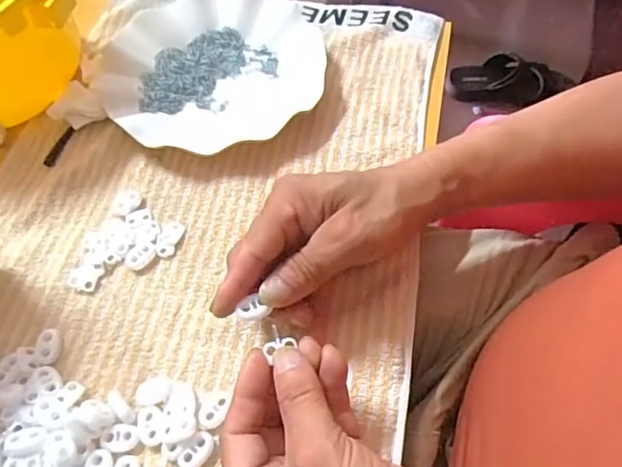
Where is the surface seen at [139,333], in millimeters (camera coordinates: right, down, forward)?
(-111, 64, 342)

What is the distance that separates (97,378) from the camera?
0.328m

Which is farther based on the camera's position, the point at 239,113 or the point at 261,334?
the point at 239,113

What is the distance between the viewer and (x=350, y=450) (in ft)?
0.754

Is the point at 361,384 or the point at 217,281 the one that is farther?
the point at 217,281

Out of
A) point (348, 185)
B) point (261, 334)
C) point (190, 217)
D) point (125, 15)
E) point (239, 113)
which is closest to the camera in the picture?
point (348, 185)

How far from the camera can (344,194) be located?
0.964ft

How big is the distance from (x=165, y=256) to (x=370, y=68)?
0.779 feet

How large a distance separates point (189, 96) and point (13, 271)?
0.630ft

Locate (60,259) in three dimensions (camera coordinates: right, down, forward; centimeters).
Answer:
(-17.6, 1.8, 37.1)

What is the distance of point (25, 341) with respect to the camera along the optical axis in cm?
34.3

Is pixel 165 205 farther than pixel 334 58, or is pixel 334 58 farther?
pixel 334 58

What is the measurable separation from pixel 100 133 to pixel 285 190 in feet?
0.688

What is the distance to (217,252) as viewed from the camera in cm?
37.0

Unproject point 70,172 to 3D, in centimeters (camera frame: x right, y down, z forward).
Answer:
(-18.6, -4.7, 40.9)

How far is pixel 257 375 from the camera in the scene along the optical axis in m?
0.271

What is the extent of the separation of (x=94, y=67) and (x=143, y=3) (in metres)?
0.101

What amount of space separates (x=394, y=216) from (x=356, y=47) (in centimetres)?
23.3

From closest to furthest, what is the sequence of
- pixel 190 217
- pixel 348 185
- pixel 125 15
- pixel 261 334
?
pixel 348 185 < pixel 261 334 < pixel 190 217 < pixel 125 15

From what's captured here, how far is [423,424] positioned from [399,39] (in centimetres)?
32.7

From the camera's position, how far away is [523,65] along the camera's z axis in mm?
1095

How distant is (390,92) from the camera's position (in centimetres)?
44.1

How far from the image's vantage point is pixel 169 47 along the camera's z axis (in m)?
0.470
